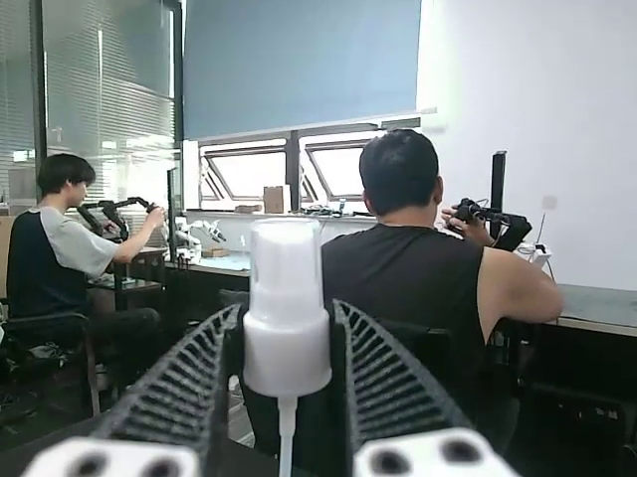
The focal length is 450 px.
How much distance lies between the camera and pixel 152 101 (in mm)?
2933

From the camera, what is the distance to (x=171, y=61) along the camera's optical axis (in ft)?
9.798

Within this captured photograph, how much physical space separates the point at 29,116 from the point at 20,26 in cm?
48.4

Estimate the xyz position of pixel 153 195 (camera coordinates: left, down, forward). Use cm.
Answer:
(104.4, -25.7, 300.0)

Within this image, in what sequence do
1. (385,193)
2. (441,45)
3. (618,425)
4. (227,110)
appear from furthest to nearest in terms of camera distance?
(227,110) > (441,45) > (618,425) > (385,193)

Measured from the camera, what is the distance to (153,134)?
2.953 m

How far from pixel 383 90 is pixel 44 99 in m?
1.899

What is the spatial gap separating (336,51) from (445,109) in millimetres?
640

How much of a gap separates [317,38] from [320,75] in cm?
18.2

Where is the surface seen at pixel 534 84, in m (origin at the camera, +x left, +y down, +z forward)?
(-0.818, -0.546, 1.660)

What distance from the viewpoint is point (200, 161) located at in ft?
9.565

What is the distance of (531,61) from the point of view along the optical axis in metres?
1.658

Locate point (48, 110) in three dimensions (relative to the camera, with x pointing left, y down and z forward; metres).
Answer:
(1.508, -0.707, 2.601)

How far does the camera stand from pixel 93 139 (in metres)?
2.757

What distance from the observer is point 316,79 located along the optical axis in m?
2.255

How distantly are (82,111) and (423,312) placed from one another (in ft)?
8.755

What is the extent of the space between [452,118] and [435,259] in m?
1.265

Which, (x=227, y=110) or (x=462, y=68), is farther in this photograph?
(x=227, y=110)

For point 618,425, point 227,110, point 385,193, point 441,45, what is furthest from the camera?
point 227,110

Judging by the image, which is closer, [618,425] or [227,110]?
[618,425]

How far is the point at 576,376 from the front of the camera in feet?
4.654

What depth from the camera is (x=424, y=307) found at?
0.735 metres

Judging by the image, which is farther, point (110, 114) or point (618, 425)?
point (110, 114)
